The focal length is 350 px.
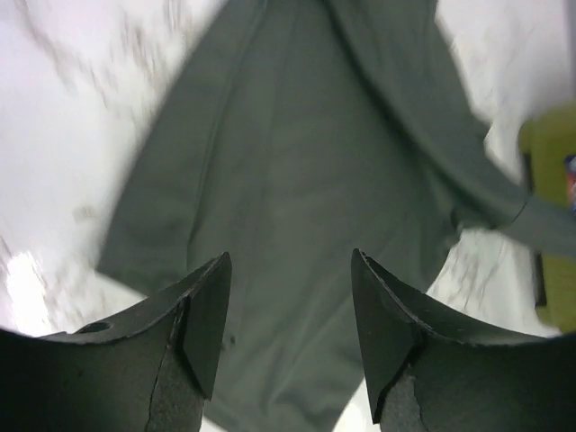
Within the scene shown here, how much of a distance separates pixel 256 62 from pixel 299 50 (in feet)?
0.164

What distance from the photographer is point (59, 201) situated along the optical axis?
24.2 cm

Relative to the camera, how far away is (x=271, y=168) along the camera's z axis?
0.321 m

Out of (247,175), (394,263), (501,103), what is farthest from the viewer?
(501,103)

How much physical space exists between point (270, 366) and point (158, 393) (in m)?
0.264

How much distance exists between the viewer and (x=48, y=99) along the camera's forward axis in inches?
9.43

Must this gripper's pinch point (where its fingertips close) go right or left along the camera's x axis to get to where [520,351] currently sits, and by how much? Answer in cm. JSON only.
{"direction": "right", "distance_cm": 2.9}

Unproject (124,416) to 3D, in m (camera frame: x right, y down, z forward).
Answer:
(-0.030, 0.036, 0.063)

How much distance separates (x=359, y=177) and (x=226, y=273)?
10.13 inches

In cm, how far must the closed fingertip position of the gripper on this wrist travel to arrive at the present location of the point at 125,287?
16.9

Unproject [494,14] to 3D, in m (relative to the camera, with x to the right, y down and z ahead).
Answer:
(0.287, -0.289, 0.497)

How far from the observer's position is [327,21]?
35.5 centimetres

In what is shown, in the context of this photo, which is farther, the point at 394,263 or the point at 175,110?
the point at 394,263

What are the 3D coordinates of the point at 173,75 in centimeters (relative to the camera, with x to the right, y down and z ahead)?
(-9.6, -11.4, 28.1)

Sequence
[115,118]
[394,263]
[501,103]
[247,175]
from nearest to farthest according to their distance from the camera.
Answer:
[115,118] → [247,175] → [394,263] → [501,103]

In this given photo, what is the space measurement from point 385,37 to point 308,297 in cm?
29.9

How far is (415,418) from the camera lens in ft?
0.244

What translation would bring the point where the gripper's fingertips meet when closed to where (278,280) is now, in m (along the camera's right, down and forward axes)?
(-0.012, 0.039, 0.173)

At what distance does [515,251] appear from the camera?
20.02 inches

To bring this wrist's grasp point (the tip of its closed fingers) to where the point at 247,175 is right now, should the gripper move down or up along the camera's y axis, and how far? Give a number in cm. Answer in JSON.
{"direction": "up", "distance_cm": 5.6}

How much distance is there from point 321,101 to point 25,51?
9.37 inches

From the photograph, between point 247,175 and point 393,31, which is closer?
point 247,175

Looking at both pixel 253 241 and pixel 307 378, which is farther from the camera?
pixel 307 378

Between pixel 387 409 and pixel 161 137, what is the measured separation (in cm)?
24.9

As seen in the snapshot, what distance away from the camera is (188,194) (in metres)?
0.284

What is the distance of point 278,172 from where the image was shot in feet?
1.065

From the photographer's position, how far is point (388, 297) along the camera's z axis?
0.096 metres
